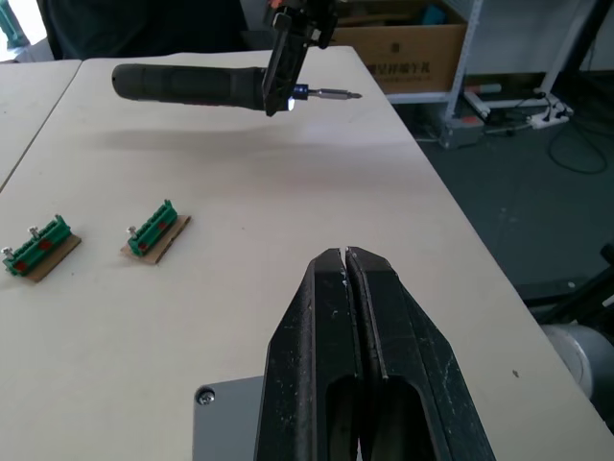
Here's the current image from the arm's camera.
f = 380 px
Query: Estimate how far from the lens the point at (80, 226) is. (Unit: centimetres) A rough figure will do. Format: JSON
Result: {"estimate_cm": 29}
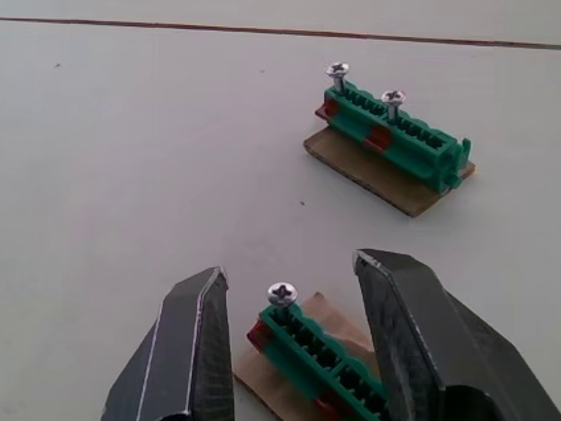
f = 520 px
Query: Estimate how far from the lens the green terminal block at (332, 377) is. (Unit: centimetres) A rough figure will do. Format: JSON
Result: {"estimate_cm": 10}
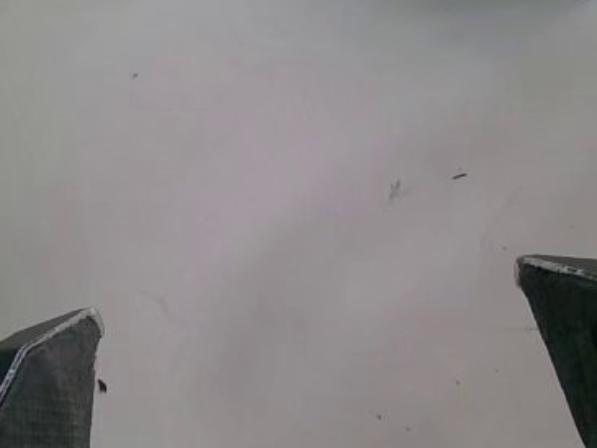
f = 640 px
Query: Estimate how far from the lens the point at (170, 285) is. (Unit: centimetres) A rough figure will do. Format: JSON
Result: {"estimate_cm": 18}
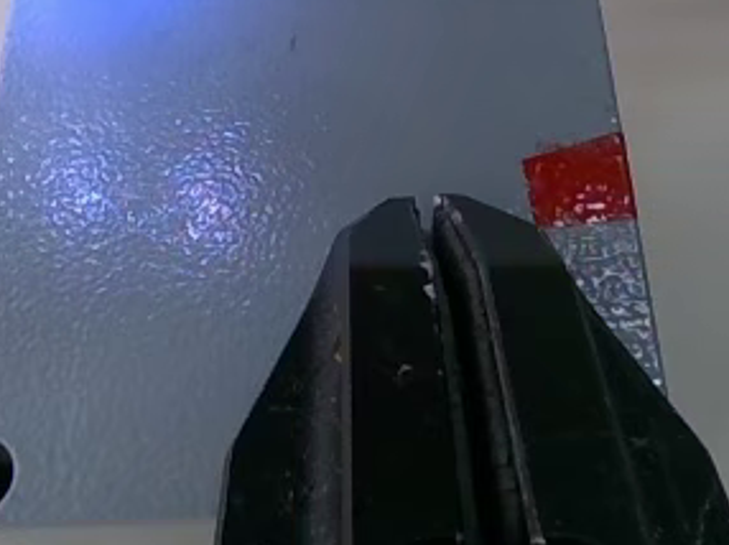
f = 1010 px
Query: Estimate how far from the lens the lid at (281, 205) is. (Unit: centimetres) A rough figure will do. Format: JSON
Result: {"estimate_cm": 11}
